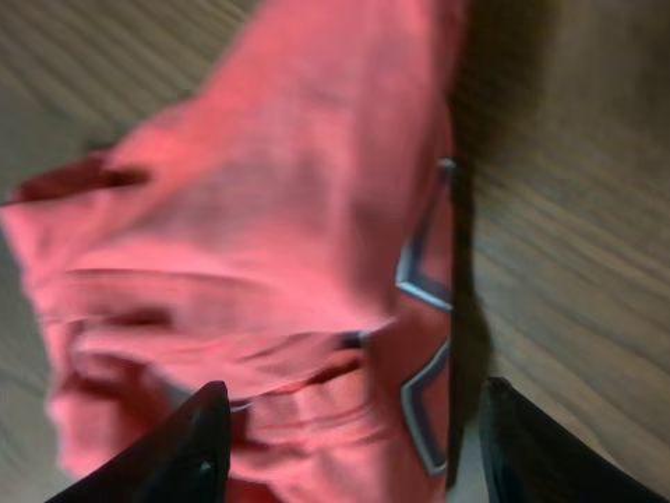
Identify whichever of pixel 277,161 and pixel 115,134 lies farther from the camera.
Pixel 115,134.
what depth is pixel 522,259 at
A rough figure will do.
193 millimeters.
Judging from the image, how far is pixel 232,270 from pixel 277,161? A rough figure will do.
41 millimeters.
